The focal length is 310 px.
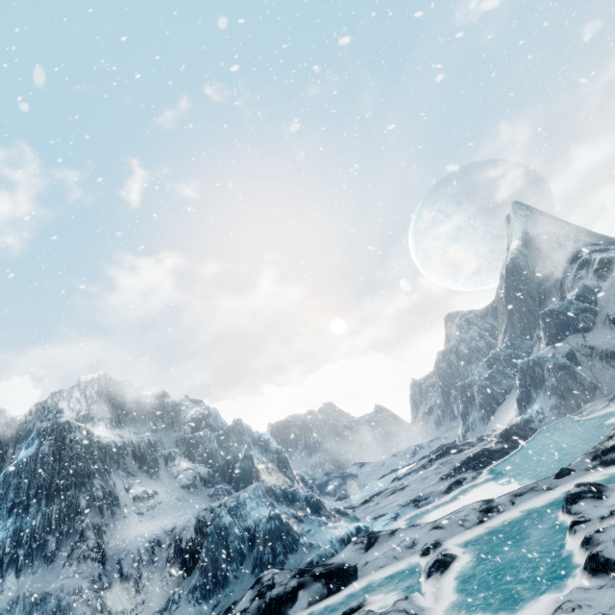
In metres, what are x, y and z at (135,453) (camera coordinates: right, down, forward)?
(-19.04, 16.16, 34.12)

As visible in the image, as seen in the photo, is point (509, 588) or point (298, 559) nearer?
point (509, 588)

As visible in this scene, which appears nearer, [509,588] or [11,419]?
[509,588]

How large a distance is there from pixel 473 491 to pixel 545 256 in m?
49.3

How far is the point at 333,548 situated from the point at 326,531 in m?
2.37

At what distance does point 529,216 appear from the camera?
59.3 metres

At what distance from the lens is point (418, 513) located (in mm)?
18062

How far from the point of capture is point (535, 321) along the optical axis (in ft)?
162

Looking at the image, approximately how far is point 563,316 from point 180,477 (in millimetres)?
47137

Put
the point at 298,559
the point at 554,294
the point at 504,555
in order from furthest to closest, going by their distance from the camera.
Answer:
the point at 554,294 → the point at 298,559 → the point at 504,555

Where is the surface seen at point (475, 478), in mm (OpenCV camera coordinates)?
(10736, 10920, 19688)

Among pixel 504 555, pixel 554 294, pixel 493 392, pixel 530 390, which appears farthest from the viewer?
pixel 554 294

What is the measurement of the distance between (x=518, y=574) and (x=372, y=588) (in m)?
5.37

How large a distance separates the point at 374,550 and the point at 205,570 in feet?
33.9

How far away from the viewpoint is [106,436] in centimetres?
3616

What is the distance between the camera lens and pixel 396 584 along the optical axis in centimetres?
1056

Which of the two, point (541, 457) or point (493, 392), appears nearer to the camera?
point (541, 457)

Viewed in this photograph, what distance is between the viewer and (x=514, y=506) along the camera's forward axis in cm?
1168

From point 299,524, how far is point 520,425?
21.3 m

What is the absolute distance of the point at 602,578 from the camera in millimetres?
5879

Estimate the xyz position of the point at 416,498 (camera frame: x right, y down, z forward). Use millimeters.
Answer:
(7166, 12532, 20203)

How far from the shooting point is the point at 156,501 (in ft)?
92.5

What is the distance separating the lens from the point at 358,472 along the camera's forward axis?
6675 cm
